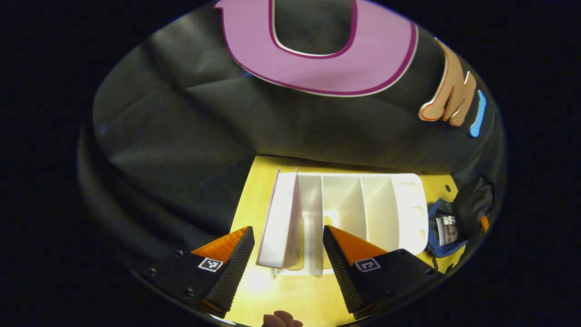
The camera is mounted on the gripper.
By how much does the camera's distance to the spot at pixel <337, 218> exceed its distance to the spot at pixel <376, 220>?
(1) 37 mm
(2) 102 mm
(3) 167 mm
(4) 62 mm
4
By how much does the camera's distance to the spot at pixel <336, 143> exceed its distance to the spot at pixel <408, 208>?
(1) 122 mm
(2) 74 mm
1
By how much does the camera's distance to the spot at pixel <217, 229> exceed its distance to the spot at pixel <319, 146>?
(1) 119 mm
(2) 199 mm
1
